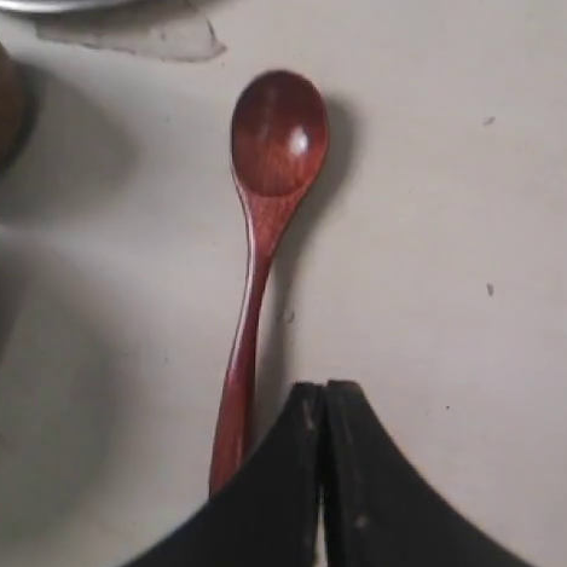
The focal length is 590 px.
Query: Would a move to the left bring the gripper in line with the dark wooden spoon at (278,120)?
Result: Yes.
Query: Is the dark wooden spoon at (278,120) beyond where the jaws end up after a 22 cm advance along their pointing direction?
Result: No.
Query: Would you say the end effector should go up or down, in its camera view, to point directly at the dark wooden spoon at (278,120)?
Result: Up.
